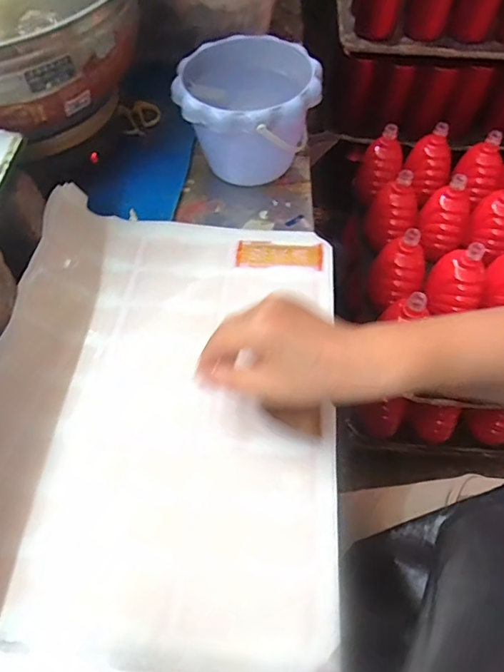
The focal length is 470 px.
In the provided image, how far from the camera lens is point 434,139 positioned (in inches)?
38.52

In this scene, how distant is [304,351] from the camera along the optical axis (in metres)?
0.335

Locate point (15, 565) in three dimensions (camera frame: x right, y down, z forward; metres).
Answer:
(-0.175, 0.170, 0.351)

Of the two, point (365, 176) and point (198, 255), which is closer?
point (198, 255)

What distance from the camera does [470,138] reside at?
129.9 centimetres

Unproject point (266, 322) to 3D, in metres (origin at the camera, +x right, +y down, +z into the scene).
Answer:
(0.010, -0.010, 0.338)

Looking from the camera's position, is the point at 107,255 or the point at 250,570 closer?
the point at 250,570

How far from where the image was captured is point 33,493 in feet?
1.222

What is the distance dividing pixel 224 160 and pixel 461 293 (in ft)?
1.572

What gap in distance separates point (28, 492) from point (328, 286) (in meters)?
0.332

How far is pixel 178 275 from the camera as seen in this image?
50.1 cm

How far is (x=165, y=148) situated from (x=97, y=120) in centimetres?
8.5

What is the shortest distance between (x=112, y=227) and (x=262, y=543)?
0.358 meters

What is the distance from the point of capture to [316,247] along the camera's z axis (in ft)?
1.694

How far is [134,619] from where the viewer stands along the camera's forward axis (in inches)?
13.25

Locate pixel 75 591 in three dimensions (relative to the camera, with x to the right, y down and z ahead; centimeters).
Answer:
(-12.8, 18.5, 34.4)

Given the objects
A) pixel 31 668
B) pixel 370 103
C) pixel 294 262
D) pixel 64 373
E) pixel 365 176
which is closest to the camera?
pixel 31 668

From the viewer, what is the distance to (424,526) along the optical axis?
0.380 m

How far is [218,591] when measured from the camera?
349 millimetres

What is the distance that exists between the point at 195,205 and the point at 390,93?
2.690ft

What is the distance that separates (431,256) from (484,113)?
51.8 cm

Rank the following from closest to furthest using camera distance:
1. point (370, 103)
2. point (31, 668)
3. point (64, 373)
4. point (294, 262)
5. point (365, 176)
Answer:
point (31, 668), point (64, 373), point (294, 262), point (365, 176), point (370, 103)
